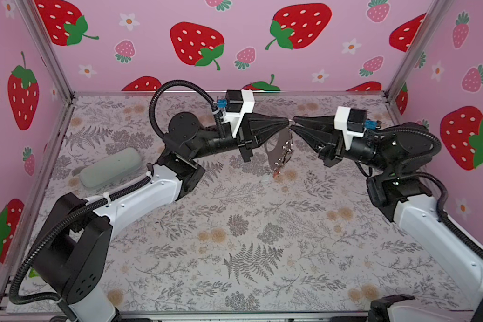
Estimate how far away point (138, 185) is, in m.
0.561
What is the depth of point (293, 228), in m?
0.920
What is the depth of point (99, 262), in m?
0.483
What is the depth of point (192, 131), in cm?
58.9
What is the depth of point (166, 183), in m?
0.596
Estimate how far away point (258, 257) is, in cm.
87.3
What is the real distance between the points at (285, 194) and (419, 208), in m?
0.462
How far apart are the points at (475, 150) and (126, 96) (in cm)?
107.2
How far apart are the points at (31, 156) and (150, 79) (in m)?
0.464
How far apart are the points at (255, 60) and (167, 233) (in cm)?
63.8
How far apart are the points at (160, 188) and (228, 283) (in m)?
0.394
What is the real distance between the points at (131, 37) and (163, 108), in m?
0.264
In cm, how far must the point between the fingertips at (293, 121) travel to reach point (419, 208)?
25.4
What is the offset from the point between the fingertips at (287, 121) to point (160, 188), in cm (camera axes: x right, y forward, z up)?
-23.3, -7.2, -11.6
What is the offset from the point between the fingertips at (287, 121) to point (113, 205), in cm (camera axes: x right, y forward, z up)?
-29.1, -15.2, -12.7
